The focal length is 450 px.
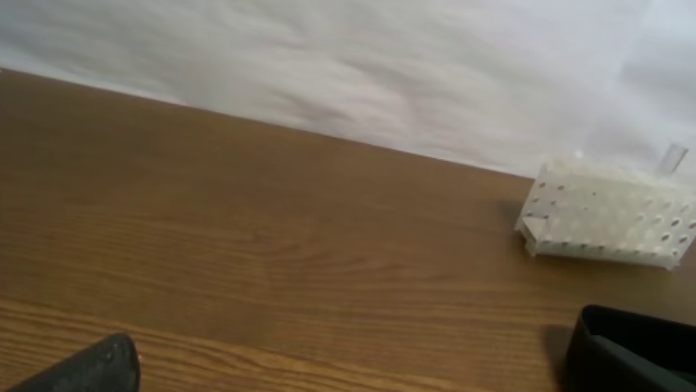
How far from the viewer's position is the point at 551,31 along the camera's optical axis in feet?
1.787

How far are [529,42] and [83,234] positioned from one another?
0.530m

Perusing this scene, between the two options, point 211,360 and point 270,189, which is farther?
point 270,189

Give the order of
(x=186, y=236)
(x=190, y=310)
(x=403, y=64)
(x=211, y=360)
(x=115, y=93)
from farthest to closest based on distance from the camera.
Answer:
(x=115, y=93), (x=403, y=64), (x=186, y=236), (x=190, y=310), (x=211, y=360)

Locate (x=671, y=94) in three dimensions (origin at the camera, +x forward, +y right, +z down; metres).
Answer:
(0.570, 0.418, -0.130)

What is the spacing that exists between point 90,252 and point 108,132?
225 millimetres

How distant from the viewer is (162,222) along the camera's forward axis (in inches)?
15.95

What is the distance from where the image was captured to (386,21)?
55.5cm

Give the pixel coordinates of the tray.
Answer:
(695,371)

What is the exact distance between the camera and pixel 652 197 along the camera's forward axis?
43.8cm

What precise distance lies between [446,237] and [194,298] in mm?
257

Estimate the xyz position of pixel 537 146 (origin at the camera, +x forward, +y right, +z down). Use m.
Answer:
(0.620, 0.264, -0.069)

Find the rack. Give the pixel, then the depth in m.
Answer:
(612, 214), 0.449 m

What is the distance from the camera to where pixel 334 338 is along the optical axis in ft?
1.072

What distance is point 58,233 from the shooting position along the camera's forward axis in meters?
0.368

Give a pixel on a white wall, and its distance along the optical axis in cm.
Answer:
(334, 43), 57.5 cm

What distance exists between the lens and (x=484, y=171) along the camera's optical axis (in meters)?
0.633

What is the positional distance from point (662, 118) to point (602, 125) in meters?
0.075

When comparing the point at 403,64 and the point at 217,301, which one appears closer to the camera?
the point at 217,301

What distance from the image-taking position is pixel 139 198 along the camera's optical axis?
0.430 meters
